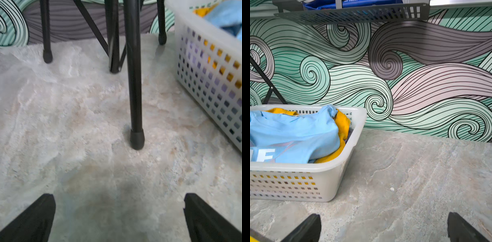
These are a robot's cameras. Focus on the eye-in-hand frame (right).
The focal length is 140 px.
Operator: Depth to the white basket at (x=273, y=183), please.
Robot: The white basket at (x=273, y=183) sits about 23.9cm away.
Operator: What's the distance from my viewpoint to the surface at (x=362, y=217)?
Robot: I'd estimate 24.0cm.
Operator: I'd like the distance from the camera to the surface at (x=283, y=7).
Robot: It's 39.9cm away.
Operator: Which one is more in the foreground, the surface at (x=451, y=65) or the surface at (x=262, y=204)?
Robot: The surface at (x=262, y=204) is closer to the camera.
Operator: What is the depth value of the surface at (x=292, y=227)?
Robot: The depth is 22.5cm.
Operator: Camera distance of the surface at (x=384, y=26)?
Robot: 43.7cm or so.
